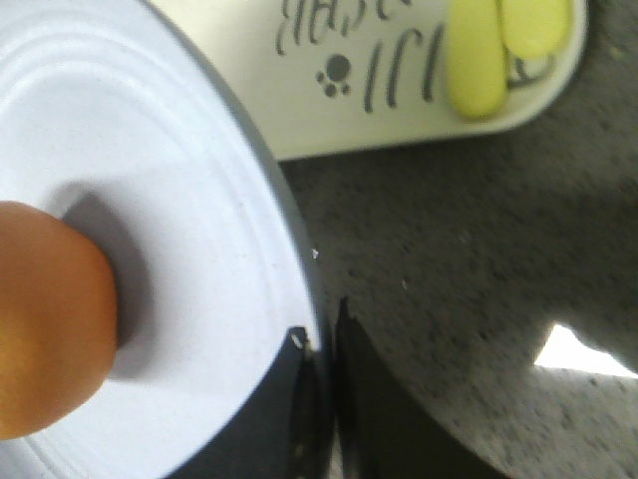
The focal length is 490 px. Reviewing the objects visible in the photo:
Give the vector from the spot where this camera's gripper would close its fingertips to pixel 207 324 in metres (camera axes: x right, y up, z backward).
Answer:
(-0.034, 0.004, -0.027)

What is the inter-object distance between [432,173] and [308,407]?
0.148 m

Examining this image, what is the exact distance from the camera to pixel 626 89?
167mm

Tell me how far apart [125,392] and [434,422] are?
123 millimetres

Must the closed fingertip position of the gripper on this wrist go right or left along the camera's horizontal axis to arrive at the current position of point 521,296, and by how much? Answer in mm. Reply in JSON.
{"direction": "right", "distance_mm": 75}

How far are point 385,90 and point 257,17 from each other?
3.72 inches

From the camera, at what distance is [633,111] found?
0.165m

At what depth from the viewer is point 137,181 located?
0.149m

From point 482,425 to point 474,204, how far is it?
3.50 inches

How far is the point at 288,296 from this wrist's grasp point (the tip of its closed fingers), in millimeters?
18

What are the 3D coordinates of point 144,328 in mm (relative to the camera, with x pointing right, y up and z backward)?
(-55, -32, -159)

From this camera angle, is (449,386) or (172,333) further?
(449,386)

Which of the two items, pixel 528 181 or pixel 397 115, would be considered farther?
pixel 397 115

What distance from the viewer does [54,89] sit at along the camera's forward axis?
153 mm

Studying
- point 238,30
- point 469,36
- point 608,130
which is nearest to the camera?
point 608,130

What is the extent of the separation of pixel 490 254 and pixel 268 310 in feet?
0.348

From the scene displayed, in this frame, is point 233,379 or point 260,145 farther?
point 233,379

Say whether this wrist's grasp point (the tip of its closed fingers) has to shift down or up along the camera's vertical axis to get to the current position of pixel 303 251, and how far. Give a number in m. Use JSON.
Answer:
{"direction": "up", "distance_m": 0.027}

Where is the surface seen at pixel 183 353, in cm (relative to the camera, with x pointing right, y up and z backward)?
(-4.0, -3.8, -15.0)

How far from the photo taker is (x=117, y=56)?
13.4 centimetres

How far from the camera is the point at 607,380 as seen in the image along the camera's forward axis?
0.560 ft

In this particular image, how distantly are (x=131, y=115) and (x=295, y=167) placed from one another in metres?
0.121

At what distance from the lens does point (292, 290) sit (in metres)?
0.118

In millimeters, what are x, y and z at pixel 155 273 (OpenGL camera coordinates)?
(-50, -14, -153)

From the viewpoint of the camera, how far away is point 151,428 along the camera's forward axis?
15.8 cm

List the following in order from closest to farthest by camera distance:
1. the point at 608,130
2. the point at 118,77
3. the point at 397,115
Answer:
1. the point at 118,77
2. the point at 608,130
3. the point at 397,115

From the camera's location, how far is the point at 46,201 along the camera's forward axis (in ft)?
0.559
